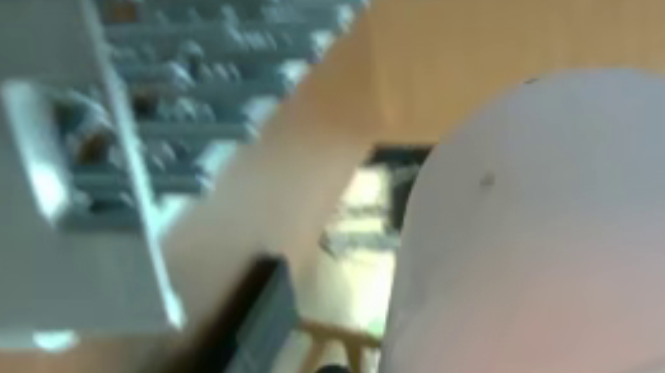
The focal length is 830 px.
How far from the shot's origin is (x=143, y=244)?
316mm

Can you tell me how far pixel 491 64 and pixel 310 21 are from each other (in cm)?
38.3

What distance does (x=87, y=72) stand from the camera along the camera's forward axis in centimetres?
28.3

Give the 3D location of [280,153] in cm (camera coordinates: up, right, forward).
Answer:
(2.8, -4.2, 68.4)

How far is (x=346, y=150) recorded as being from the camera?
845 mm

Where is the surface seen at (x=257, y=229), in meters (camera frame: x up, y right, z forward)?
(-0.032, -0.057, 0.645)

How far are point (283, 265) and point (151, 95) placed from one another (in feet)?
0.744

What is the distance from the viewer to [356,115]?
878mm

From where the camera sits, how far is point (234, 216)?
0.609 meters

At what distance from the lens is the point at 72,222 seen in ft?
1.063

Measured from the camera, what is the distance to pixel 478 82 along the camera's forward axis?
2.988 ft

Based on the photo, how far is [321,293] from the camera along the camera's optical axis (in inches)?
31.02

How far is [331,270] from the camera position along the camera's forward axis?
2.656ft

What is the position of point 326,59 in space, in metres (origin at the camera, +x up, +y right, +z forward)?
(0.122, -0.005, 0.785)

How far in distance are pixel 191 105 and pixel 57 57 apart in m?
0.193

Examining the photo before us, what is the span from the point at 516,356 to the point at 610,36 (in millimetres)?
838

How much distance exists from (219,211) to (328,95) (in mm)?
243
